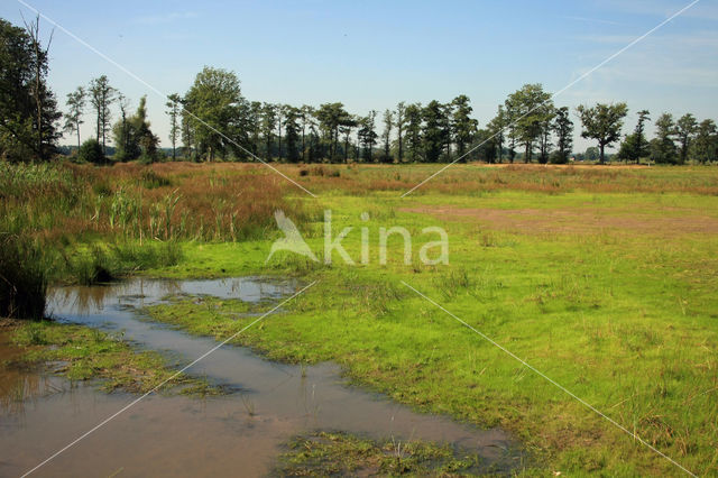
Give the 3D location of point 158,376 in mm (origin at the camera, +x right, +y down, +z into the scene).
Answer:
(-2005, 1376, 5570)

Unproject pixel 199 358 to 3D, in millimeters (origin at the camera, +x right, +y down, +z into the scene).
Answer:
(-1768, 1321, 6152)

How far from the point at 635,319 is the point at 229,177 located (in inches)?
750

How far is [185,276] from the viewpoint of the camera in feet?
33.8

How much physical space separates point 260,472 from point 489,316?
4267 mm

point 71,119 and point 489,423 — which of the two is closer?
point 489,423

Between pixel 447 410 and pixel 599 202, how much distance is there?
23233mm

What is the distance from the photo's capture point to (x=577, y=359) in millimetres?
5898

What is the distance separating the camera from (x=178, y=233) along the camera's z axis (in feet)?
43.4

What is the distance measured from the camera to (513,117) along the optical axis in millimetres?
74625

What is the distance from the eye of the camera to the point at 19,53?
36188mm

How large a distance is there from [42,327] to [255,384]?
320 cm

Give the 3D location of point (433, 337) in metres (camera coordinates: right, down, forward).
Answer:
(0.90, 1.18, 6.71)

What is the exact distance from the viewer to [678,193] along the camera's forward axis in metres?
29.6

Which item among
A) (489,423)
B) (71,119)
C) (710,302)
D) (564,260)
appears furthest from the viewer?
(71,119)

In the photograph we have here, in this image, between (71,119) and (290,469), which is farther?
(71,119)

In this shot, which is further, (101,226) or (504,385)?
(101,226)

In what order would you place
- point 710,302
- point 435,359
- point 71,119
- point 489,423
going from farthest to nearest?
1. point 71,119
2. point 710,302
3. point 435,359
4. point 489,423

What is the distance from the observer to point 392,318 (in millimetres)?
7473

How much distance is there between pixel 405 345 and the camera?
6.49 metres

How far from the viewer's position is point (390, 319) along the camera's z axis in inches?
293

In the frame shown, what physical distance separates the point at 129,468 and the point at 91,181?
48.9 ft

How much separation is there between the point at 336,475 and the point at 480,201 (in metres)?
23.3
